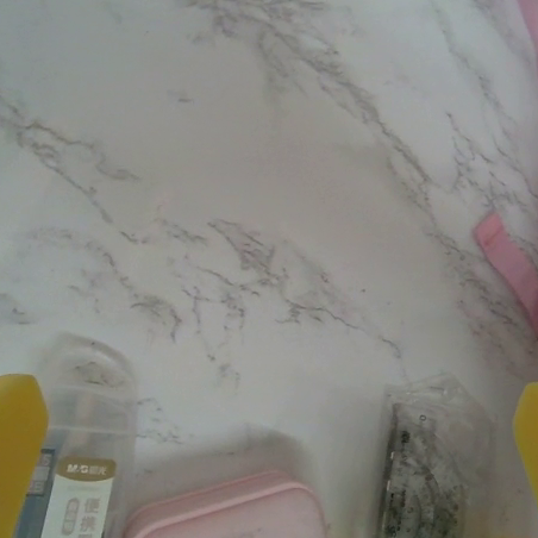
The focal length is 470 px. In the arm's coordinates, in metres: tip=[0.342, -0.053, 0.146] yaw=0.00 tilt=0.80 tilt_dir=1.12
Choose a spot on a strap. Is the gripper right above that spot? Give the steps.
Strap: pixel (518, 275)
Where the gripper would land: (162, 375)
Error right in the image ~ 0.234 m
Error up in the image ~ 0.064 m
Image right, in the arm's axes = (cos(yaw), sin(yaw)) = (cos(0.00), sin(0.00)) = (1.000, 0.000)
Image up, in the arm's axes = (-sin(yaw), cos(yaw)) = (0.000, 1.000)
Move = error right * image right + error up * image up = 0.234 * (1.000, 0.000) + 0.064 * (0.000, 1.000) = (0.234, 0.064) m
Target = tip + move = (0.342, -0.053) + (0.234, 0.064) = (0.576, 0.011) m
Length of the move = sqrt(0.234**2 + 0.064**2) = 0.243 m
Lined up (within 0.02 m)? 0.243 >= 0.02, so no
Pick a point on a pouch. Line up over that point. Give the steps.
Pouch: pixel (426, 464)
Where the gripper would land: (162, 375)
Error right in the image ~ 0.152 m
Error up in the image ~ -0.051 m
Image right, in the arm's axes = (cos(yaw), sin(yaw)) = (cos(0.00), sin(0.00)) = (1.000, 0.000)
Image up, in the arm's axes = (-sin(yaw), cos(yaw)) = (0.000, 1.000)
Move = error right * image right + error up * image up = 0.152 * (1.000, 0.000) + (-0.051) * (0.000, 1.000) = (0.152, -0.051) m
Target = tip + move = (0.342, -0.053) + (0.152, -0.051) = (0.494, -0.104) m
Length of the move = sqrt(0.152**2 + (-0.051)**2) = 0.160 m
Lined up already (within 0.02 m)? 0.160 >= 0.02, so no
